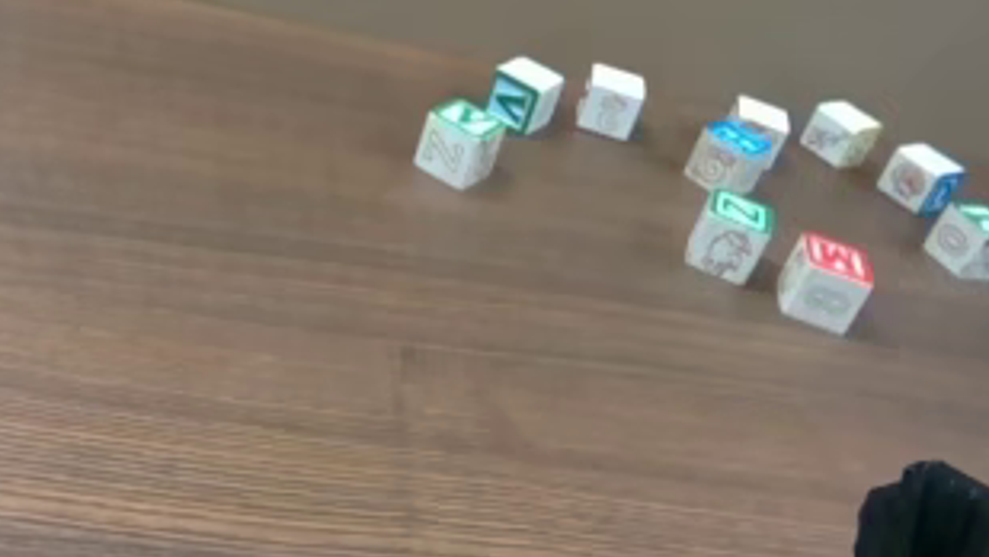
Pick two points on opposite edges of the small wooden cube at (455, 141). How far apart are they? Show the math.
Physical size ≈ 3.8 cm
Endpoints: (426, 127), (495, 162)
Size in pixels = √((495 - 426)² + (162 - 127)²) = 77 px
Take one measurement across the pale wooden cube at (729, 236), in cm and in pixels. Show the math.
Physical size ≈ 4.0 cm
Endpoints: (710, 274), (748, 200)
Size in pixels = √((748 - 710)² + (274 - 200)²) = 83 px
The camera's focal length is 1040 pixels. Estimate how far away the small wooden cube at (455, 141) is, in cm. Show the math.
Depth = focal length · physical size / size in pixels = 1040 · 3.8 / 77 = 51.3 cm
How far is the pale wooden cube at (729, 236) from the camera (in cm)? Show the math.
Depth = focal length · physical size / size in pixels = 1040 · 4.0 / 83 = 50.1 cm
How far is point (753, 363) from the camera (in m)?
0.441
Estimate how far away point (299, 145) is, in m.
0.500
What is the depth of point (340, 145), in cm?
51.0
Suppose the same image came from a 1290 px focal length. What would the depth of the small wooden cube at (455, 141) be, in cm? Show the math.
Depth = focal length · physical size / size in pixels = 1290 · 3.8 / 77 = 63.7 cm
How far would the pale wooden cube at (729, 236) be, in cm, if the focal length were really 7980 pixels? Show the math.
Depth = focal length · physical size / size in pixels = 7980 · 4.0 / 83 = 384.6 cm
